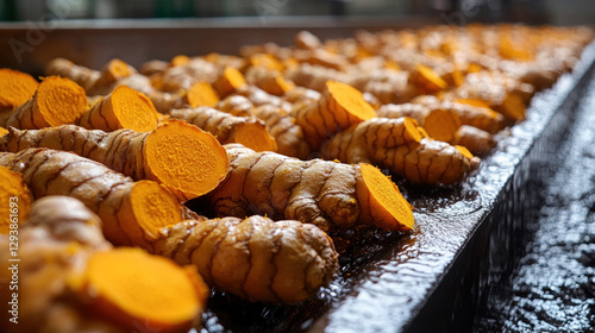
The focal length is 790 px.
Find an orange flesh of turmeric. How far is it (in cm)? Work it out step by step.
Position in the image: (187, 158)
Opposite edges: (148, 136), (221, 180)
Size in pixels = √((221 - 148)² + (180 - 136)²) = 85 px
Actual size ≈ 2.7 cm
Distance from the camera = focal length × actual size / size in pixels = 790 × 2.7 / 85 = 25.1 cm
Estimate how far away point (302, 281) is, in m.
0.22
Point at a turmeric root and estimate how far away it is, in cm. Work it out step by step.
Position in the image: (308, 192)
Opposite edges: (223, 182), (411, 208)
Size in pixels = √((411 - 223)² + (208 - 182)²) = 190 px
Actual size ≈ 6.3 cm
Distance from the camera = focal length × actual size / size in pixels = 790 × 6.3 / 190 = 26.2 cm
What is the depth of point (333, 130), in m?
0.34
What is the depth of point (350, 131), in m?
0.33
